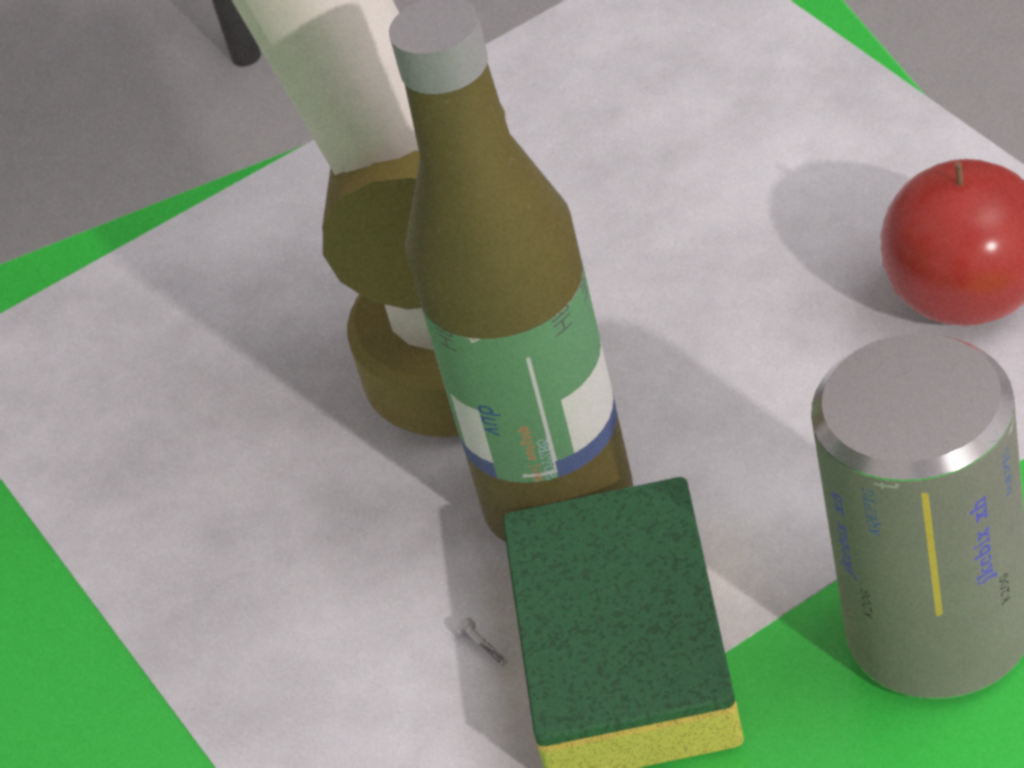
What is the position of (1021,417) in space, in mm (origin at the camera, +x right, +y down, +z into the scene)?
(195, 13, 1016)

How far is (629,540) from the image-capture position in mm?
970

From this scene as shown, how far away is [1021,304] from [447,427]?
0.756 ft

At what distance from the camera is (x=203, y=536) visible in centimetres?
105.4

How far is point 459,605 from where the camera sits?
100.3 centimetres

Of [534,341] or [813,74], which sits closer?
[534,341]

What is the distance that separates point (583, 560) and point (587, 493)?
36 mm

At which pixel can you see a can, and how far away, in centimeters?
[924, 512], 85.7 centimeters

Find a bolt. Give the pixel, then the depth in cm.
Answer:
[470,631], 98.6 cm

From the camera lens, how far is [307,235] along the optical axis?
1.172 metres

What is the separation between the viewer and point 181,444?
43.05 inches

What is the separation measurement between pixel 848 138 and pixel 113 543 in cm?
36.0

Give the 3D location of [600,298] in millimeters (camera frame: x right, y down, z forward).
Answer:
(37, -36, 1107)

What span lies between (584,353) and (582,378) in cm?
1.0

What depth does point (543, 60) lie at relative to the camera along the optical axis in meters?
1.228

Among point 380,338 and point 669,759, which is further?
point 380,338

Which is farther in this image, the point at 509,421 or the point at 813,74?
the point at 813,74

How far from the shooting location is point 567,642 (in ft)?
3.091

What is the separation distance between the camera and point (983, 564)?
0.882 m
